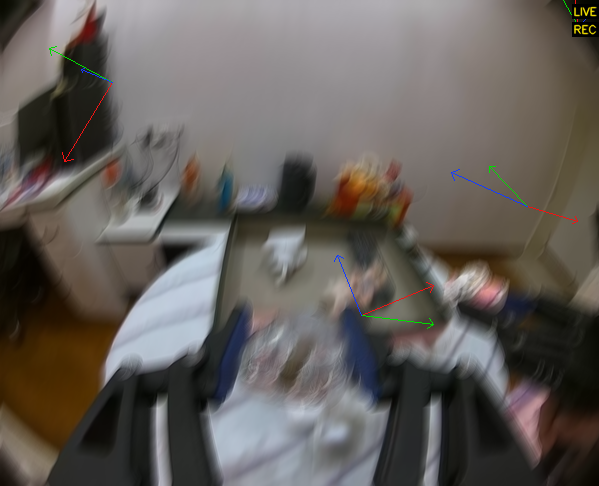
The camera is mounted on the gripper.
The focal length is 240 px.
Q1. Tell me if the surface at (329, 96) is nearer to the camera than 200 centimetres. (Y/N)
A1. Y

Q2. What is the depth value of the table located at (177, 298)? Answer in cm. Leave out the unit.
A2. 28.6

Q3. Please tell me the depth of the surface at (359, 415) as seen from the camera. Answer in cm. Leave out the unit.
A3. 16.6

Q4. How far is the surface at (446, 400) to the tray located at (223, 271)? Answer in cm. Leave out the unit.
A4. 26.8

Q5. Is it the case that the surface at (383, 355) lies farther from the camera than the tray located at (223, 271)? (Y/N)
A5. N

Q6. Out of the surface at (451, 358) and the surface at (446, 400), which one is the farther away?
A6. surface at (451, 358)

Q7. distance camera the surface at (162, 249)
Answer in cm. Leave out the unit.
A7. 88.8

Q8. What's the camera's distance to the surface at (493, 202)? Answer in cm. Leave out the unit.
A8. 146.0

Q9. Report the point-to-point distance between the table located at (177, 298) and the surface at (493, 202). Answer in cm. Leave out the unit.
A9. 218.3

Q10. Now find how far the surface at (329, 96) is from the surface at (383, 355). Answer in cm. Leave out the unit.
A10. 114.1

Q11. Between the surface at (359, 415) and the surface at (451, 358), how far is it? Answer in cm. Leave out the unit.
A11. 18.1

